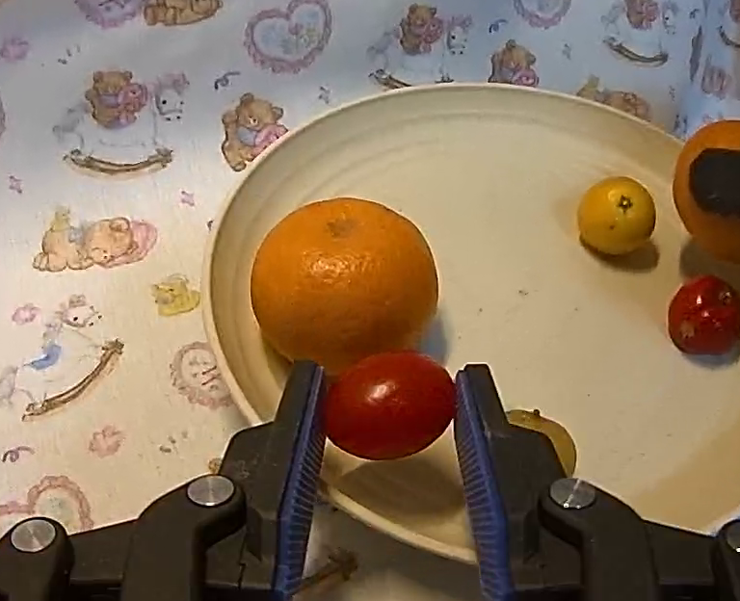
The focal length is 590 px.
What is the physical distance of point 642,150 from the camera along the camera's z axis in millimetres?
220

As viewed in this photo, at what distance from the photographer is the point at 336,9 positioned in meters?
0.212

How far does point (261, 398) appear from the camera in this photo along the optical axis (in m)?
0.145

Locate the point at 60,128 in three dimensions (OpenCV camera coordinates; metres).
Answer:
(-0.115, -0.060, 0.191)

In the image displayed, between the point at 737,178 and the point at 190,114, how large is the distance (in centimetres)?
19.1

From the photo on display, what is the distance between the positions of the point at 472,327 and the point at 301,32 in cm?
13.1

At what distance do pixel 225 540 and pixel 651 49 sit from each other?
1.013 feet

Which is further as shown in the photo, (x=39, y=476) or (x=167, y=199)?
(x=167, y=199)

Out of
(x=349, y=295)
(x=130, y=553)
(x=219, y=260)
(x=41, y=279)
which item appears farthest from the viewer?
(x=41, y=279)

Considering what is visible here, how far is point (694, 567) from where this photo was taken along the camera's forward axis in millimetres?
67

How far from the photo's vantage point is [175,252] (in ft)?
0.671

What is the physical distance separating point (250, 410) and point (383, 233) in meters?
0.056

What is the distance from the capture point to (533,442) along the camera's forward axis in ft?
0.301

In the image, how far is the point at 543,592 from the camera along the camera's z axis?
0.067 m

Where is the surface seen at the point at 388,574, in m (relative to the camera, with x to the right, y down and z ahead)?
(0.004, 0.067, 0.133)

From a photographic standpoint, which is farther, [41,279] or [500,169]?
[500,169]

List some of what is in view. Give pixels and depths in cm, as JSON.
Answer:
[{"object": "small yellow fruit", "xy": [616, 214], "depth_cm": 18.4}, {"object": "red cherry tomato", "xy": [388, 404], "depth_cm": 11.1}, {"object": "mandarin", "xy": [344, 284], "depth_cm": 14.2}, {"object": "cream plate", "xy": [540, 354], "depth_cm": 17.1}]

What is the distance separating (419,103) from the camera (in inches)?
8.96
